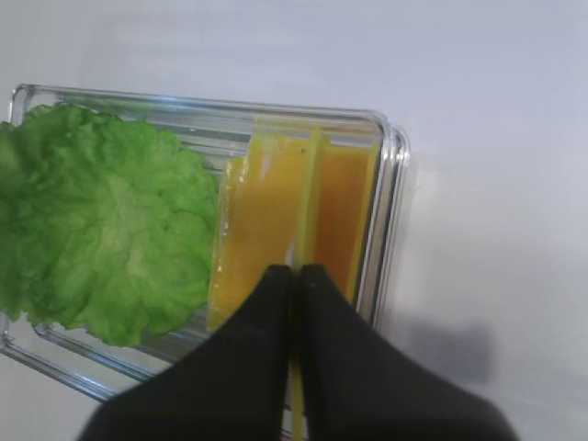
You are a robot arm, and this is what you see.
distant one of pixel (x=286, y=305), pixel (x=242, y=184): pixel (x=242, y=184)
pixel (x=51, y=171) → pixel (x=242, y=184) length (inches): 4.1
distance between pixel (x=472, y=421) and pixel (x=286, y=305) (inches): 2.1
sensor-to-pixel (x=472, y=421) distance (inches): 2.0
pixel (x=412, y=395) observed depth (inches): 2.3
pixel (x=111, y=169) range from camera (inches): 9.7
